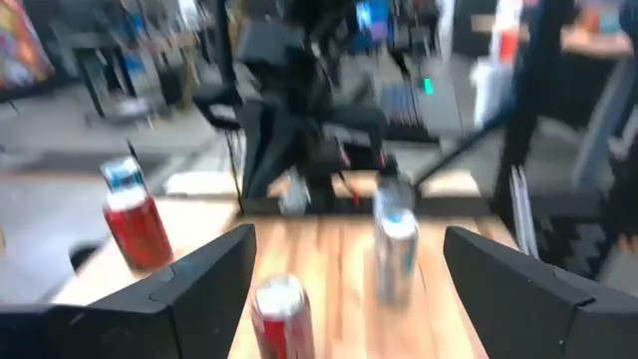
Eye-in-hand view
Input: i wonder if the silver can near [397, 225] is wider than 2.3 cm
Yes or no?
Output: yes
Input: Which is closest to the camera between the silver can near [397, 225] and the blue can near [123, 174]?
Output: That would be the silver can.
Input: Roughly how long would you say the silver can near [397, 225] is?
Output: I'd say 14.0 cm.
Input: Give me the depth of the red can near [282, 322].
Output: I'd say 32.5 cm.
